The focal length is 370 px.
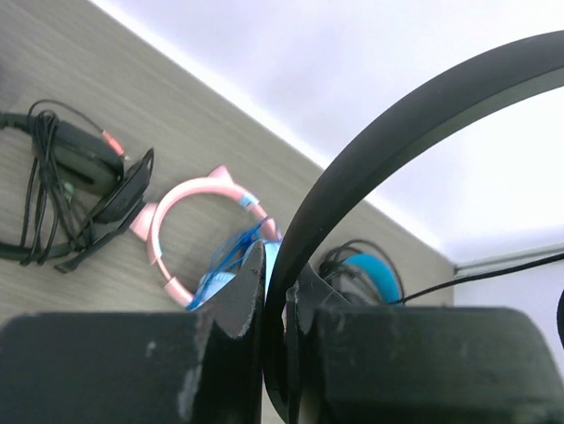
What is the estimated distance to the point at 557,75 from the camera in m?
0.07

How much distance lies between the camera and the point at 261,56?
533 millimetres

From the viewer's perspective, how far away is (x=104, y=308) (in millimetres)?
404

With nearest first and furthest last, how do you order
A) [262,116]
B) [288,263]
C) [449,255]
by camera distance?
1. [288,263]
2. [262,116]
3. [449,255]

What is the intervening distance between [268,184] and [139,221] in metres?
0.23

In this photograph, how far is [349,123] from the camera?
0.60 metres

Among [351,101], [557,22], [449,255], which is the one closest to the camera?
[557,22]

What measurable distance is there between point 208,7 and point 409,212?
538 millimetres

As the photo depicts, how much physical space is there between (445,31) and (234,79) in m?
0.31

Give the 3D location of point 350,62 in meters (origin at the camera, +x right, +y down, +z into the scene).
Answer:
(0.096, -0.210, 0.510)

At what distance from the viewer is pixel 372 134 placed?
0.09m

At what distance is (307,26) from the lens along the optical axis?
480 millimetres

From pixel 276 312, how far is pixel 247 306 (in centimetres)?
1.7

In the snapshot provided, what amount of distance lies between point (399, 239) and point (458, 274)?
23.7 centimetres

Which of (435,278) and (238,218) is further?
(435,278)

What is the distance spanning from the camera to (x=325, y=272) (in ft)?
1.88

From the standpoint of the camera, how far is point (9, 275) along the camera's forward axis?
14.29 inches

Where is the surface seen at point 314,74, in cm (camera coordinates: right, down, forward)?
(4.8, -20.4, 53.9)

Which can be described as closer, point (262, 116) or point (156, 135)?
point (156, 135)

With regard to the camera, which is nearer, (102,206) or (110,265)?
(102,206)

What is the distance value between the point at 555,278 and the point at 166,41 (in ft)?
2.82

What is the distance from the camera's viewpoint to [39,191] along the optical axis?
0.40 meters

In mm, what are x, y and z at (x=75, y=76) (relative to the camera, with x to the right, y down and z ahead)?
(-261, -171, 462)
